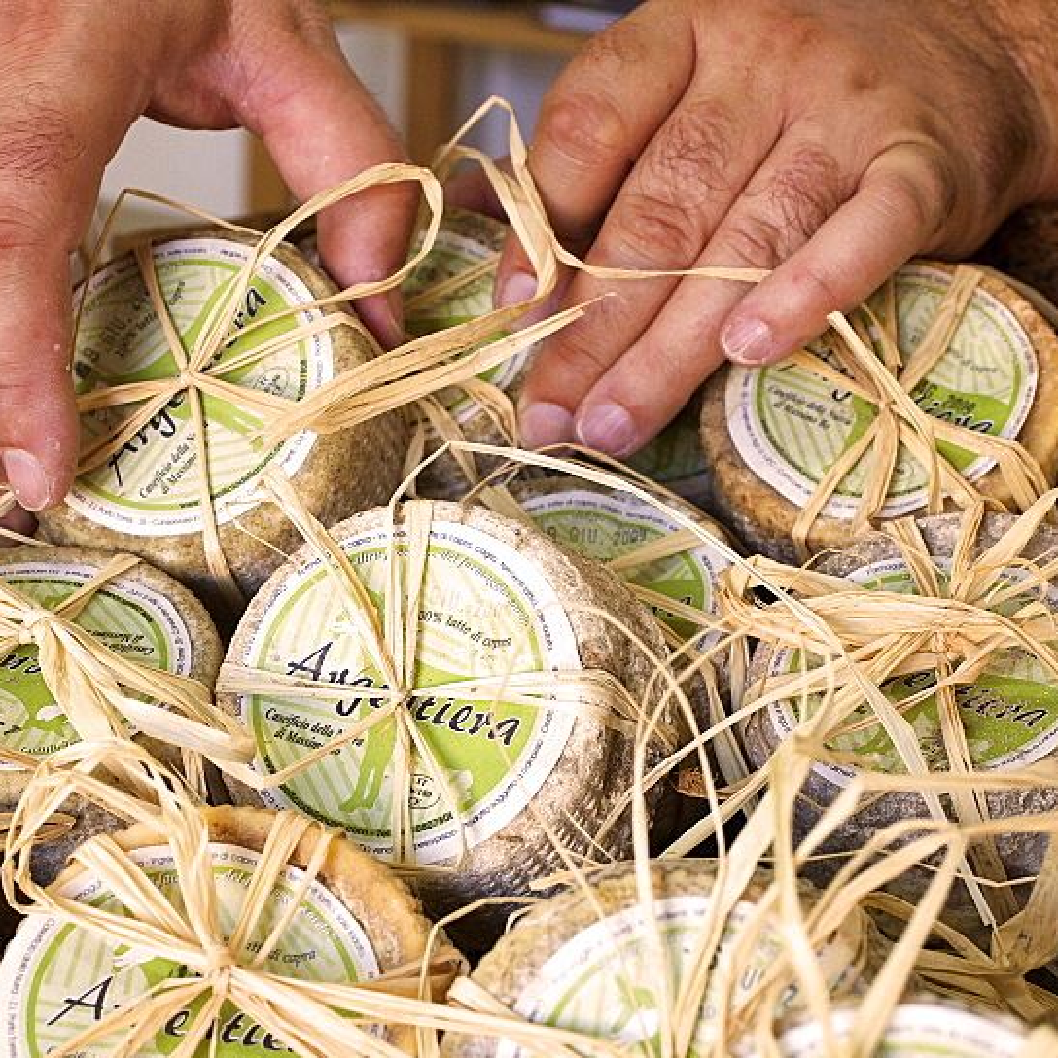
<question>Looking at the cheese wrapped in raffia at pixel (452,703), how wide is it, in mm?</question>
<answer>86 millimeters</answer>
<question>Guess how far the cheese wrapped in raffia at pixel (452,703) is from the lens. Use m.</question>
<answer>0.376 meters</answer>
